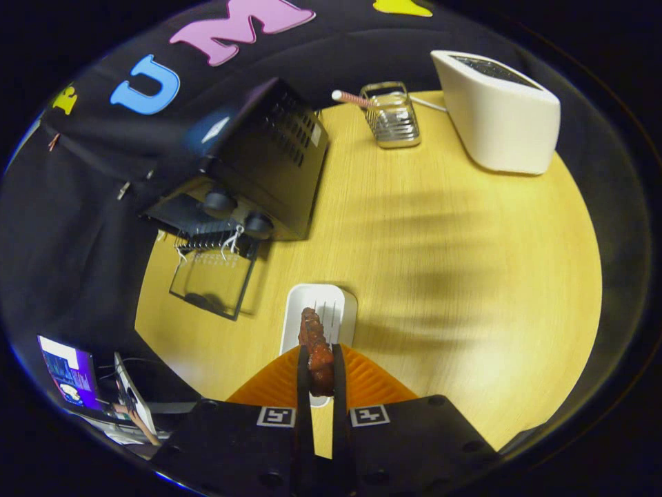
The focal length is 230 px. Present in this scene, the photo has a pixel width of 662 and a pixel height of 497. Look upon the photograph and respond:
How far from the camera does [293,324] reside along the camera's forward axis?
0.25 meters

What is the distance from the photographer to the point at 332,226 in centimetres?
32.1

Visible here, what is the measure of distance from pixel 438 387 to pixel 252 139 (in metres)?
0.38

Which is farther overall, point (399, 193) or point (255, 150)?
point (399, 193)

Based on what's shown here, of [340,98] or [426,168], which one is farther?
[426,168]

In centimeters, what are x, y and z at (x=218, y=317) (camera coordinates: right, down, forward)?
(-20.9, 14.7, 36.4)

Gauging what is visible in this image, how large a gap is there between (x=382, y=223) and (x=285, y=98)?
268 mm

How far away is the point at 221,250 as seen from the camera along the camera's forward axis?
403 mm

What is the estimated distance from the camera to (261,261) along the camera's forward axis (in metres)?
0.36

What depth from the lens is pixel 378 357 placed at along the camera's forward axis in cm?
22.8

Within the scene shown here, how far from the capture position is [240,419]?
0.170 ft

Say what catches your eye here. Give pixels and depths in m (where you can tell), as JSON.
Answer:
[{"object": "food", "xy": [316, 348]}, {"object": "toaster oven", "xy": [256, 165], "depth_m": 0.231}, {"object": "white toaster", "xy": [500, 113]}, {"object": "lit screen", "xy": [70, 375]}, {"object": "white tray", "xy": [345, 310], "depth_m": 0.233}, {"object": "table", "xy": [456, 263], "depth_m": 0.229}]

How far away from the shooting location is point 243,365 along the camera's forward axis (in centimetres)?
30.2

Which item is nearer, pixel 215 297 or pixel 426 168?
pixel 426 168

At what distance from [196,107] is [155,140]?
0.31 metres

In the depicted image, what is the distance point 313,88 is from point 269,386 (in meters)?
0.71

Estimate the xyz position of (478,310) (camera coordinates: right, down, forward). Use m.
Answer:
(0.160, 0.074, 0.197)

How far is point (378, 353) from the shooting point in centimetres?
23.0
